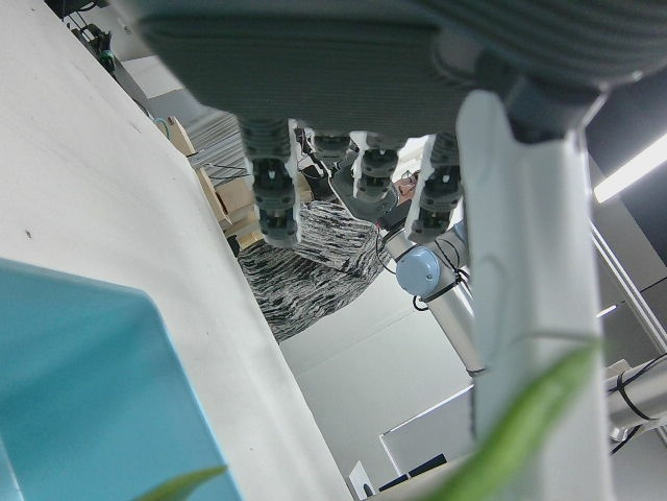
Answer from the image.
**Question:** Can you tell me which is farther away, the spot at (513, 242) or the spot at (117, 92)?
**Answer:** spot at (117, 92)

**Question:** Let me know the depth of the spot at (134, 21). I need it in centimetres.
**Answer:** 8

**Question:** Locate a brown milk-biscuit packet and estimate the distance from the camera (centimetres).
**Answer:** Not found

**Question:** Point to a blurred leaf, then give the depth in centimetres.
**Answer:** (521, 437), 7 cm

